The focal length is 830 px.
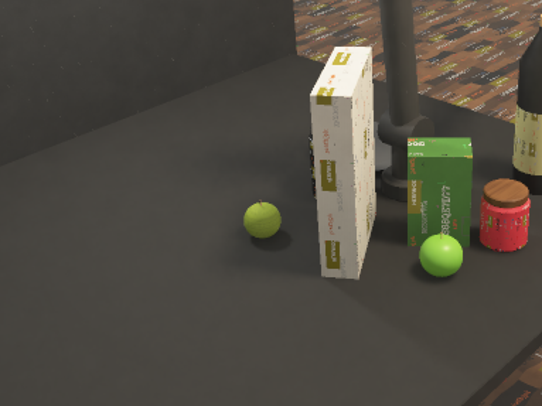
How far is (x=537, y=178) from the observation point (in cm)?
138.9

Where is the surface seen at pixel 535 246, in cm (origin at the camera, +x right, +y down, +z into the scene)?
(41.7, 7.0, 127.3)

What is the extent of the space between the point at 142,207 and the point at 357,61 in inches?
19.76

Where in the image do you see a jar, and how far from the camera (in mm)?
(504, 215), 1228 mm

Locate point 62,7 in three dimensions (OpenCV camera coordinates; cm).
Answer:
(-40.1, -38.1, 164.1)

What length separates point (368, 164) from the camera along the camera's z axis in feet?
4.212

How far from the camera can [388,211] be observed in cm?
140.3

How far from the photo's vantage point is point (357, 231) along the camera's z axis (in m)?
1.208

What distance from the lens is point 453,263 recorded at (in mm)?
1197

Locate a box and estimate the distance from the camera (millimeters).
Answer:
(439, 188), 1244 millimeters

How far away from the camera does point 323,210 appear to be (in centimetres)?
119.5

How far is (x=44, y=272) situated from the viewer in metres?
1.338

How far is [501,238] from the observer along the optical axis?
4.099 feet
